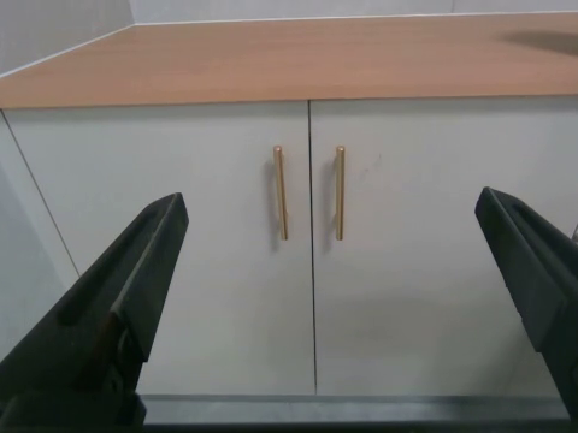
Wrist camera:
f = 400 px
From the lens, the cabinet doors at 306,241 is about 0.614m away.
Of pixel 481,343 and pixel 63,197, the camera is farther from pixel 481,343.
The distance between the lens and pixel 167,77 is 0.538m.
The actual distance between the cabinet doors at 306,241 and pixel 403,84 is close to 0.270m.
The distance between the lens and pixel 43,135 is 0.534m.
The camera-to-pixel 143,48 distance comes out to 0.719m.
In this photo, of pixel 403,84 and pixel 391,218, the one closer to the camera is pixel 403,84.
